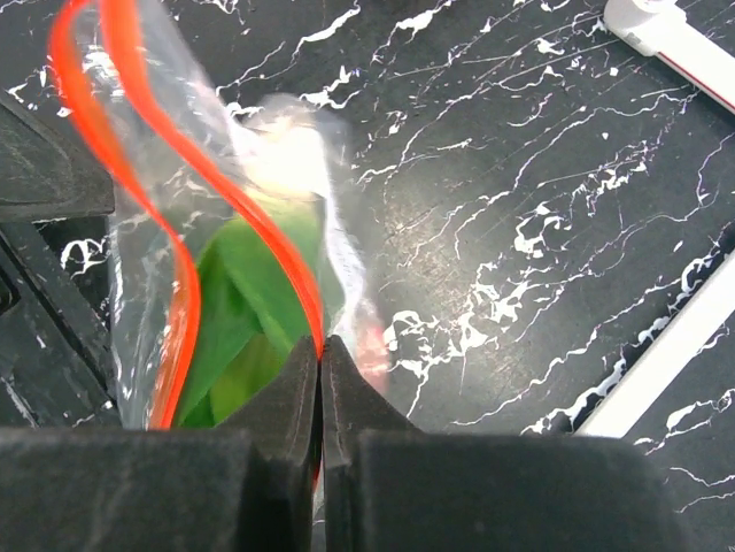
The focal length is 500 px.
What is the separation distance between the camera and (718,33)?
1.311 ft

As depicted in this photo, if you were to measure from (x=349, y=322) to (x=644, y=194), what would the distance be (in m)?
0.249

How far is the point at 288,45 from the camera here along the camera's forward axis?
387 mm

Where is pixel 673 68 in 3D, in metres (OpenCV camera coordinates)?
(0.224, -0.153, 0.386)

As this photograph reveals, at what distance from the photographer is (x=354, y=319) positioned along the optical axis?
0.397m

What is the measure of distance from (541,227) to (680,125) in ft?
0.426

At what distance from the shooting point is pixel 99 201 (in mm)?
143

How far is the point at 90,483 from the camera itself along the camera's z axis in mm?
30

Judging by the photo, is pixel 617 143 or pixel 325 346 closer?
pixel 325 346

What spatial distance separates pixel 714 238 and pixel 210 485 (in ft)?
1.534

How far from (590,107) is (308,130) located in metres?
0.219

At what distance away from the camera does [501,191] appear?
398mm

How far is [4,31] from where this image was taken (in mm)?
378

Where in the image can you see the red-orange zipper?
(287, 250)

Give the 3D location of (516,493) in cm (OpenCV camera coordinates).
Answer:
(0.9, 1.4, 3.2)

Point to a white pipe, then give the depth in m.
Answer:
(722, 289), 0.384 m

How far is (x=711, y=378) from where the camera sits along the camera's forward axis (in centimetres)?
41.0

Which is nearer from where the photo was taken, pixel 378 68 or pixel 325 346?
pixel 325 346
